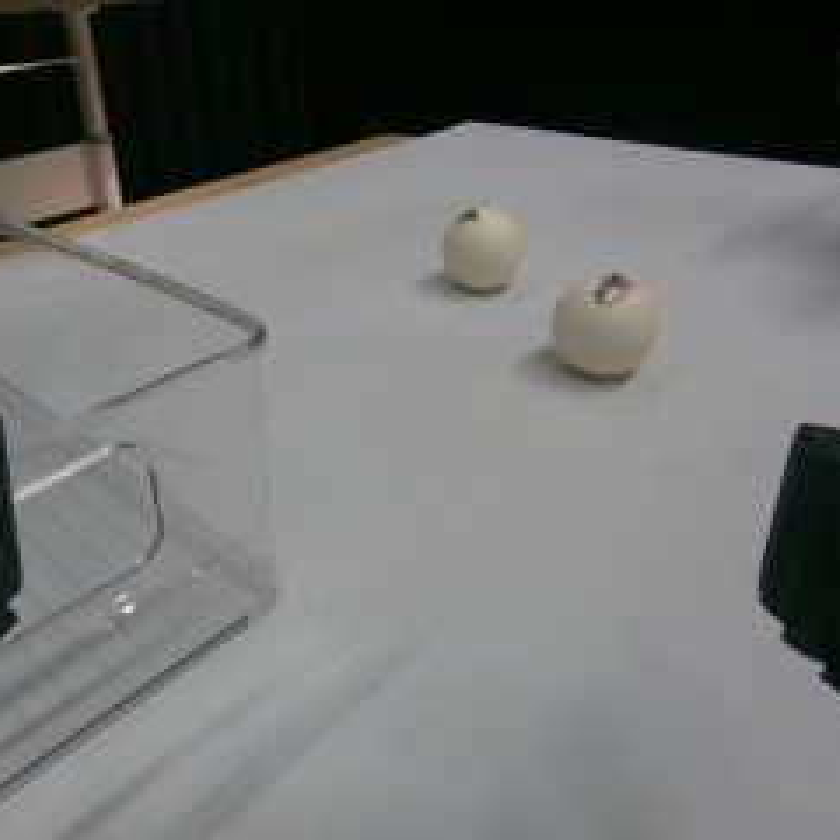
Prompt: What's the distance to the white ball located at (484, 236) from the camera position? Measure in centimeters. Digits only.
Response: 36.1

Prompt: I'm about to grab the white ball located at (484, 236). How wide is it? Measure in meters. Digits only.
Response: 0.037

